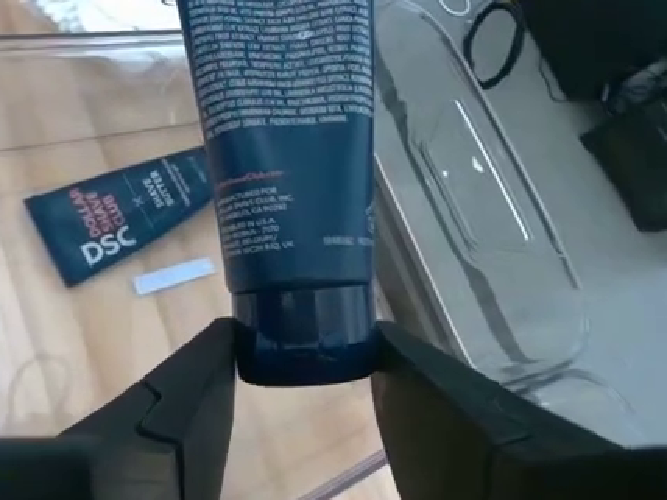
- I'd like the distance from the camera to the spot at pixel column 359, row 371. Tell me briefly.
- About 9.7 centimetres.
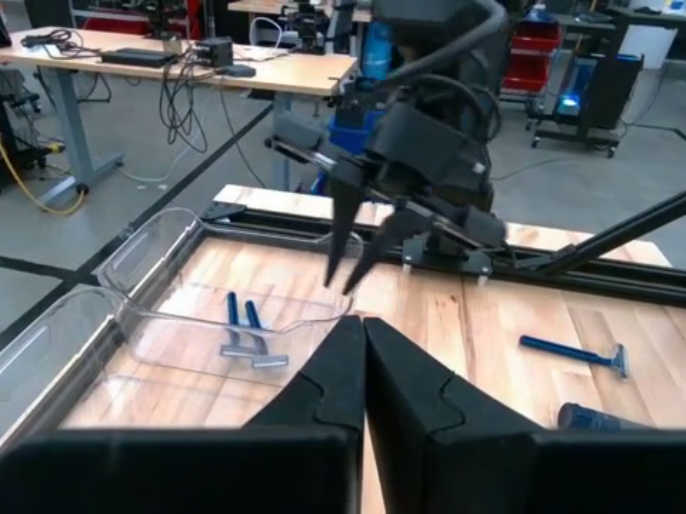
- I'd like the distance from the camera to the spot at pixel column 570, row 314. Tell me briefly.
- About 61.9 centimetres.
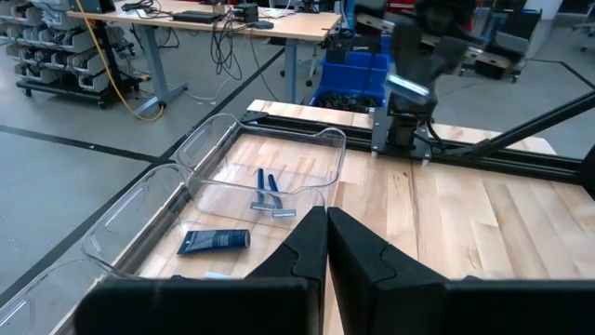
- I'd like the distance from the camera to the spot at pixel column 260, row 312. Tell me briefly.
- About 3.5 centimetres.
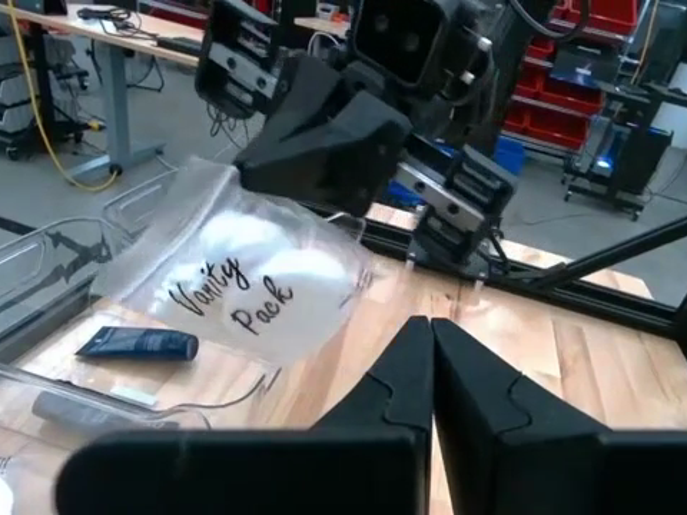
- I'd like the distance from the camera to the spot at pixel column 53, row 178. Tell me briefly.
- About 253.6 centimetres.
